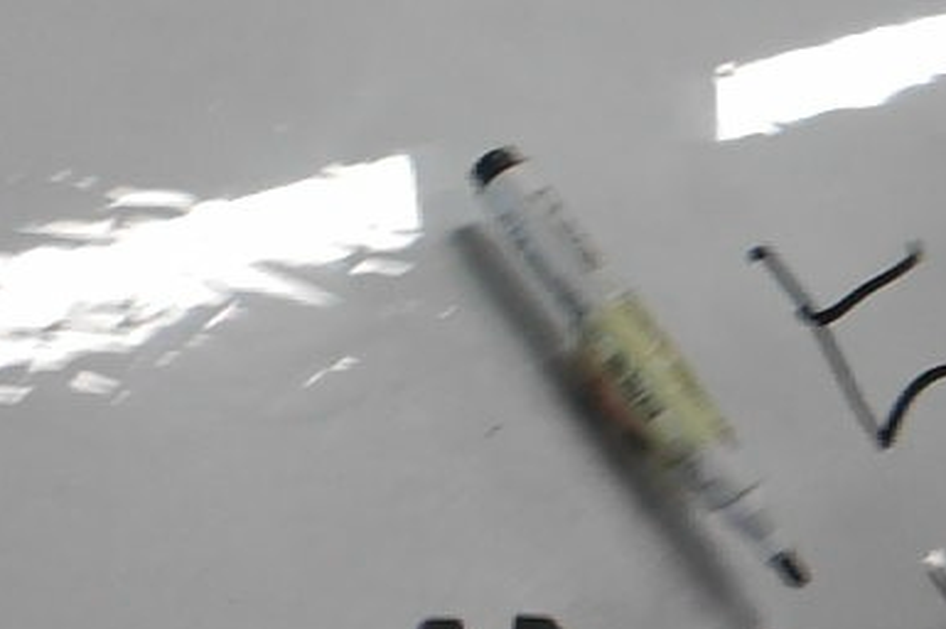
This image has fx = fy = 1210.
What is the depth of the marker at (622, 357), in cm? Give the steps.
True span ≈ 13.1 cm
Endpoints: (478, 162), (789, 583)
Span in pixels = √((789 - 478)² + (583 - 162)²) = 523 px
Distance = focal length × true span / span in pixels = 1210 × 13.1 / 523 = 30.3 cm
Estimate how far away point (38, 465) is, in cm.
24.6
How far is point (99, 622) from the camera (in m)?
0.237
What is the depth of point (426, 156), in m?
0.321
